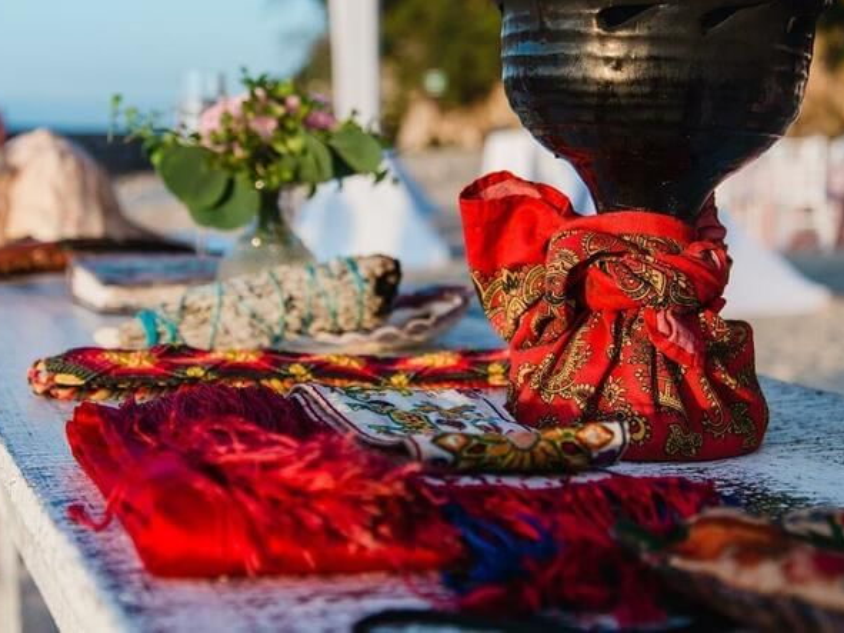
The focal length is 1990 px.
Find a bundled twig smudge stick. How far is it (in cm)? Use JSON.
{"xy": [272, 307], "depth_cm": 140.0}
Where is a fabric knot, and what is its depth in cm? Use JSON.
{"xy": [614, 319], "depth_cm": 107.8}
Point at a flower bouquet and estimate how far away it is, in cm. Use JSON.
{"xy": [256, 163], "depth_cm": 168.2}
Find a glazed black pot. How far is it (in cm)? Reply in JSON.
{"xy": [656, 57], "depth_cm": 105.3}
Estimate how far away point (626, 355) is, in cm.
107.2
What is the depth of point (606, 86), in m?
1.065
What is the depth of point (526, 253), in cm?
112.0
